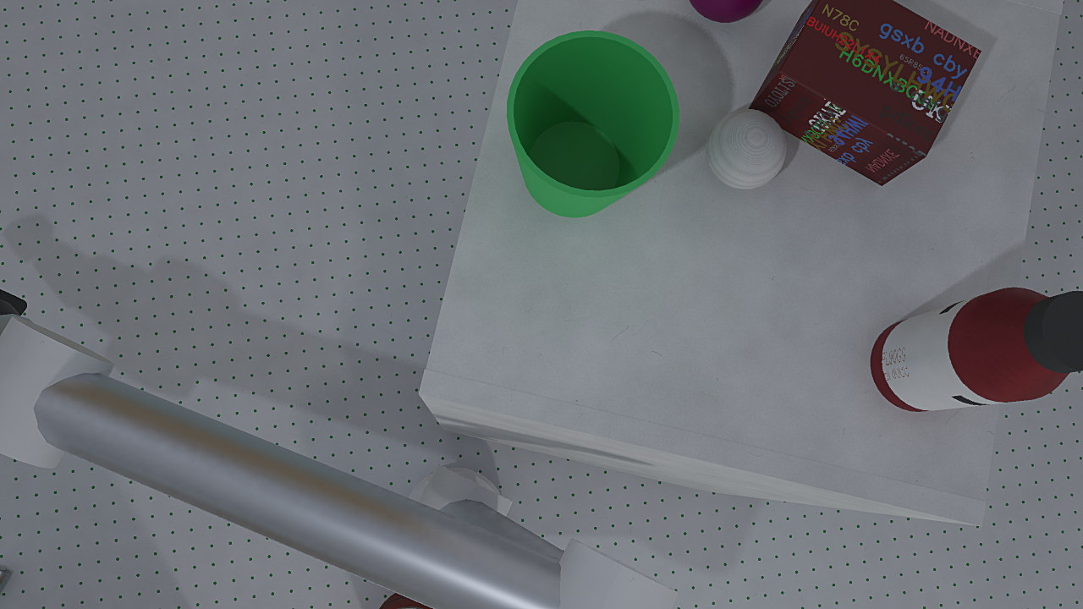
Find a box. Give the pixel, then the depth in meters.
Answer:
(866,84), 0.488 meters

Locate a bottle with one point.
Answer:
(981, 351)

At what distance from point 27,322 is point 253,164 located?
389 millimetres

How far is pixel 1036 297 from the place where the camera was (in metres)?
0.410

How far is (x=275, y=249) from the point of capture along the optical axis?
110.8 centimetres

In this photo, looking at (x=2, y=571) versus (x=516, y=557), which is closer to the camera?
(x=516, y=557)

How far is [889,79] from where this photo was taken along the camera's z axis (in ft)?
1.604

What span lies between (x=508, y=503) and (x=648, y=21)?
1.804ft

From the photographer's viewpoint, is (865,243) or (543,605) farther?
(543,605)

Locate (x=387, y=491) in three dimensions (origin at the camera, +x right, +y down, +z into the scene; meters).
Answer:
(-0.108, 0.131, 0.716)

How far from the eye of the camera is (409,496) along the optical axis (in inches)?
41.29

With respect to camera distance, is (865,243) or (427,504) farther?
(427,504)

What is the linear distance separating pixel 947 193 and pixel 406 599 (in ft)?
2.119

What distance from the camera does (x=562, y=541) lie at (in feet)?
3.556

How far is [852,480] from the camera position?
0.513m

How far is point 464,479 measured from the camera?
3.103 ft

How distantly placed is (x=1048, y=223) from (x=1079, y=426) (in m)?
0.232

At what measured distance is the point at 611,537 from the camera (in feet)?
3.571

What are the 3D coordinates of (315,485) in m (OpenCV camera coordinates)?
(-0.155, 0.125, 0.704)
